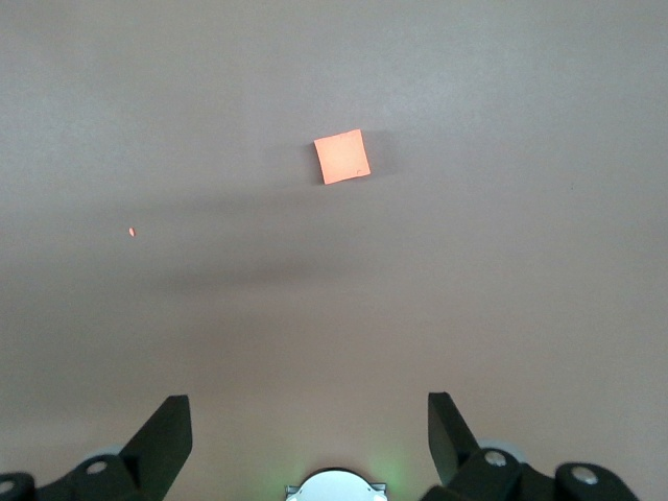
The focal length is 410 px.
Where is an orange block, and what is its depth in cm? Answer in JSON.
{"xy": [341, 153], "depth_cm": 53.3}
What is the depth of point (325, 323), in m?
0.662
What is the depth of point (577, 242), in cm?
61.4
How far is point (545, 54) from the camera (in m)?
0.545
